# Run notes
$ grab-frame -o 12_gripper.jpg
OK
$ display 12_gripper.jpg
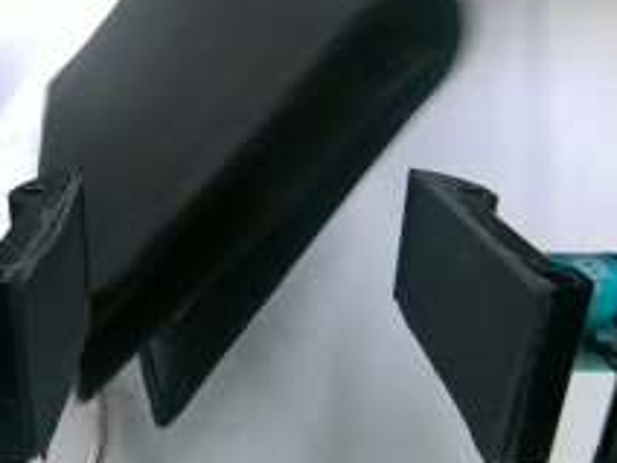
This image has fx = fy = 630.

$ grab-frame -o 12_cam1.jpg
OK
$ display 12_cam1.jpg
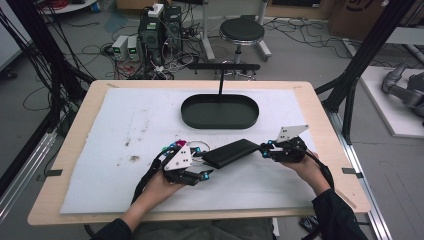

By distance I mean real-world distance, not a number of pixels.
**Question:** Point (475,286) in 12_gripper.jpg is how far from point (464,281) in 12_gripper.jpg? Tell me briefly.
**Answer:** ~0.1 inches

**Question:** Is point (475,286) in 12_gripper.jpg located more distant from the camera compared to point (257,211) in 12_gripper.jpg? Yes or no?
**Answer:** no

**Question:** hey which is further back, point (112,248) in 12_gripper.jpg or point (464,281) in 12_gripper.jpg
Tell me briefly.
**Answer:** My answer is point (112,248) in 12_gripper.jpg.

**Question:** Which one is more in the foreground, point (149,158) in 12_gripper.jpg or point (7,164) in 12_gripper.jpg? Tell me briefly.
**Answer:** That would be point (149,158) in 12_gripper.jpg.

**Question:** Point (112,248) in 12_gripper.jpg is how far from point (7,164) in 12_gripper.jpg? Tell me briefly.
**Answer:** roughly 5.1 inches

